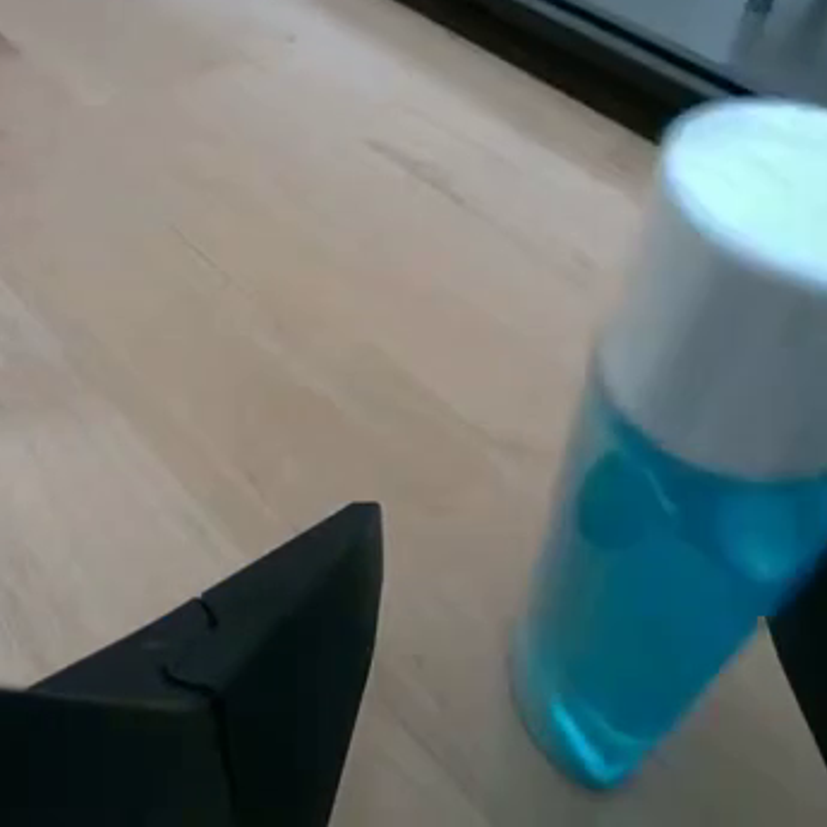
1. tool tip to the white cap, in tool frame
right by 0.009 m; up by 0.047 m; back by 0.048 m
